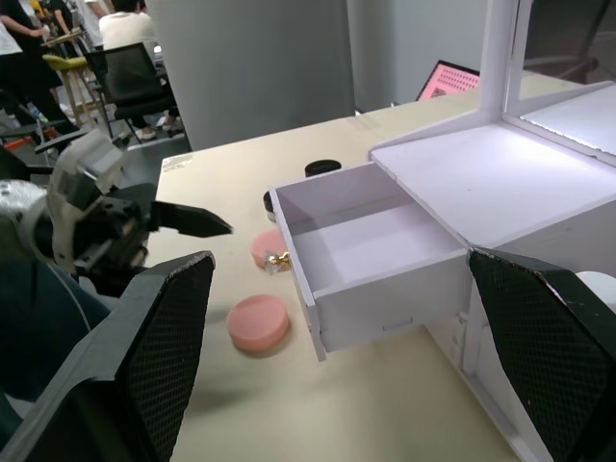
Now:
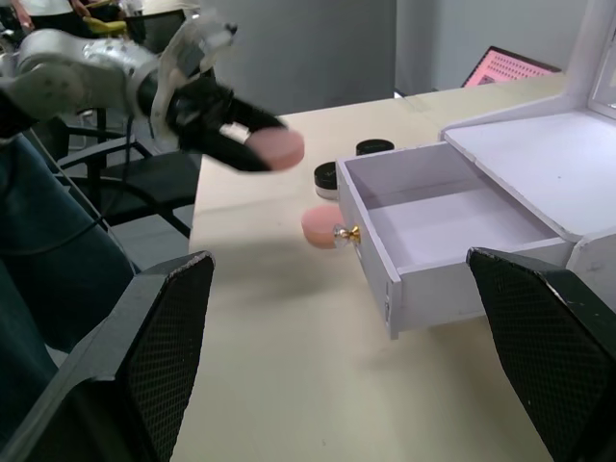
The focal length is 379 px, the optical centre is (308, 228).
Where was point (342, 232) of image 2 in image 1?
[271, 259]
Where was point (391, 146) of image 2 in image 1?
[337, 166]
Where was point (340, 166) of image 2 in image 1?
[271, 194]
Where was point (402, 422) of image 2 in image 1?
[344, 440]
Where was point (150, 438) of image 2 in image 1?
on the gripper
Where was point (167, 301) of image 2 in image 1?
on the gripper
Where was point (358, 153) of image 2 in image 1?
[305, 176]
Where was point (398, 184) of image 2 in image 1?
[333, 205]
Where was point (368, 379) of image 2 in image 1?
[312, 401]
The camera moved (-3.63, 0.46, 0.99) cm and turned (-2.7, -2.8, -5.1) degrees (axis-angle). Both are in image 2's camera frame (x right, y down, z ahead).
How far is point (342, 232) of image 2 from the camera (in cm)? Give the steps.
Match in image 1: (271, 259)
Lens distortion: small
Without the rotation = (271, 259) rotated by (2.7, 2.8, 5.1) degrees = (288, 238)
Disparity in x = 288 - 342 = -54 px
Pixels from centre = 288 - 308 = -20 px
Depth = (focal length × move right - pixels from centre × move ahead) / disparity = (379 × (-3.63) - (-20) × 0.99) / (-54) = (-1375.77 - (-19.8)) / (-54) = -1355.97 / (-54) = 25.1 cm
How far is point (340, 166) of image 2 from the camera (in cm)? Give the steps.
Match in image 1: (271, 194)
Lens distortion: small
Without the rotation = (271, 194) rotated by (2.7, 2.8, 5.1) degrees = (293, 174)
Disparity in x = 293 - 340 = -47 px
Pixels from centre = 293 - 308 = -15 px
Depth = (focal length × move right - pixels from centre × move ahead) / disparity = (379 × (-3.63) - (-15) × 0.99) / (-47) = (-1375.77 - (-14.85)) / (-47) = -1360.92 / (-47) = 29.0 cm
